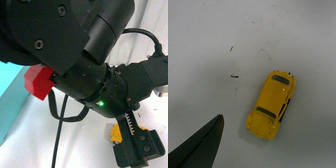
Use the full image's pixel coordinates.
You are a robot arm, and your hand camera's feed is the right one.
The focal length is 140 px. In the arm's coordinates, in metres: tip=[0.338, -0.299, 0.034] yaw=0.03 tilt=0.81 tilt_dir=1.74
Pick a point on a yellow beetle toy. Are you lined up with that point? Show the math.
Yellow beetle toy: pixel (272, 104)
Going straight down, the gripper lands at: (280, 119)
Error right in the picture: about -0.009 m
Error up in the picture: about 0.018 m
Picture right, in the arm's axes = (cos(yaw), sin(yaw)) = (cos(0.03), sin(0.03)) = (1.000, 0.030)
Picture up, in the arm's axes = (-sin(yaw), cos(yaw)) = (-0.030, 1.000)
Move = error right * picture right + error up * picture up = -0.009 * (1.000, 0.030) + 0.018 * (-0.030, 1.000) = (-0.010, 0.018) m
Goal = tip + move = (0.338, -0.299) + (-0.010, 0.018) = (0.328, -0.281) m
Distance to move = sqrt((-0.010)^2 + 0.018^2) = 0.021 m
Lined up (within 0.02 m)? 0.021 >= 0.02, so no
